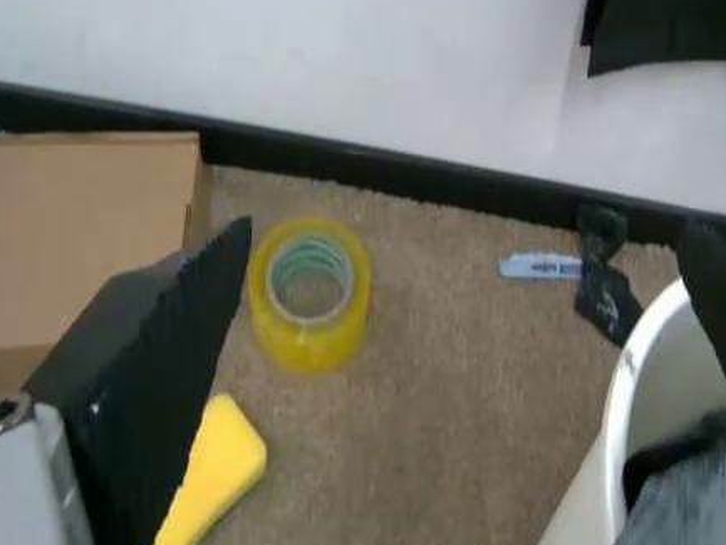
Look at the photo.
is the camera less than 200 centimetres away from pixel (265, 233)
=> Yes.
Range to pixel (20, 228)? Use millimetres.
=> 544
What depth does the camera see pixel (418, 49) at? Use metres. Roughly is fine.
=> 0.54
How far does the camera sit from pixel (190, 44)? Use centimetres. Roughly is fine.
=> 58
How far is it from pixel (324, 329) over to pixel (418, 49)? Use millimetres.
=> 229
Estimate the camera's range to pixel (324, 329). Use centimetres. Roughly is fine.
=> 53
